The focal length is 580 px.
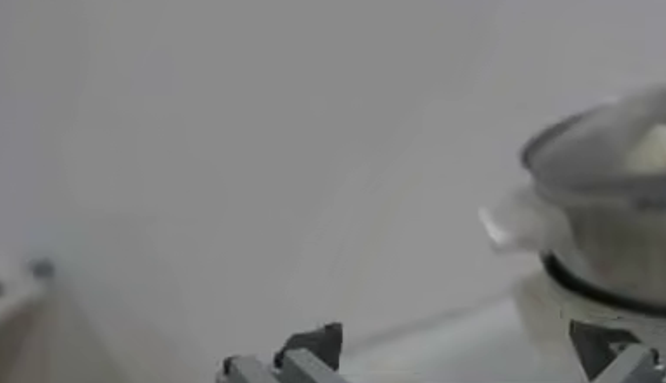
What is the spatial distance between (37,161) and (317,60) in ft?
1.09

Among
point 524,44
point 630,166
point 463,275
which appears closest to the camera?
point 630,166

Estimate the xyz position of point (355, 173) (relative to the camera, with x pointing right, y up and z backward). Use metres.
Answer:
(0.029, 0.021, -0.672)

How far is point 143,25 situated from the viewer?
0.66 metres

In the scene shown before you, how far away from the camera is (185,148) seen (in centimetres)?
68.1

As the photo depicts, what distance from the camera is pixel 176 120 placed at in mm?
677

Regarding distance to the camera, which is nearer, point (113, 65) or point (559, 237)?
point (559, 237)

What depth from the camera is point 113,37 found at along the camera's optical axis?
2.180 feet

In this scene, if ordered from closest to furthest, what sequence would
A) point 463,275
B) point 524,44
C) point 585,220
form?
point 585,220, point 524,44, point 463,275

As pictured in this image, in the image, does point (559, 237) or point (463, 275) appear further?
point (463, 275)

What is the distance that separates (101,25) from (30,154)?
16.6cm

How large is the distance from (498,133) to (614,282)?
0.40 metres

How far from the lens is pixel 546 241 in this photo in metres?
0.30

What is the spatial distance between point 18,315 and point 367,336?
0.41 m

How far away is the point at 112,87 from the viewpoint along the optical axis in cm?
67.5

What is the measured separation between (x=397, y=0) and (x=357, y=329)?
0.39 m

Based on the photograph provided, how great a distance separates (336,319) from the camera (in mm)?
704

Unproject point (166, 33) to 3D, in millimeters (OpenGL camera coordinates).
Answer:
(-177, 170, -660)

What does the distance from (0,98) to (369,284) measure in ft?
1.49

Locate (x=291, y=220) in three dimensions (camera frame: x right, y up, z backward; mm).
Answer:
(-45, -34, -687)

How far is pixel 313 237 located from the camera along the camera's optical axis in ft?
2.26

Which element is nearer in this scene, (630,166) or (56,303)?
(630,166)

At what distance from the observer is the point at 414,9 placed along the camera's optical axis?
0.63 m
